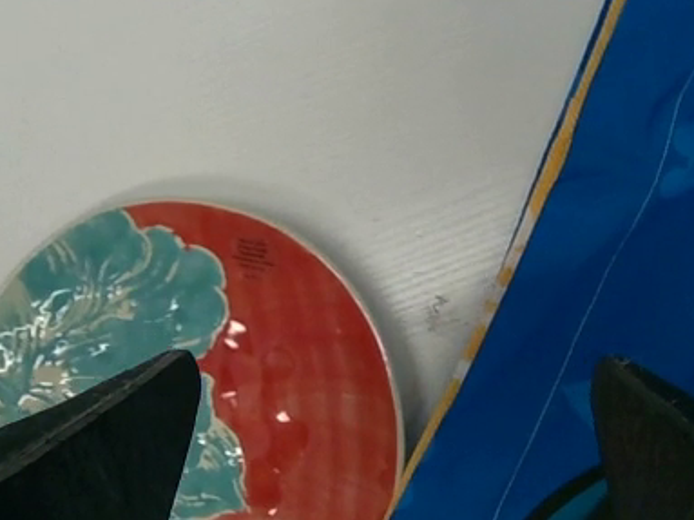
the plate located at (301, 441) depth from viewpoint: 32.7 cm.
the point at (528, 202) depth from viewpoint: 32.0 cm.
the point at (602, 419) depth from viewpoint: 13.6 cm.
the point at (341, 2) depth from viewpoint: 34.6 cm.
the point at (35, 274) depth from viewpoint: 34.8 cm.
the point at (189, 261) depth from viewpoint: 33.9 cm.
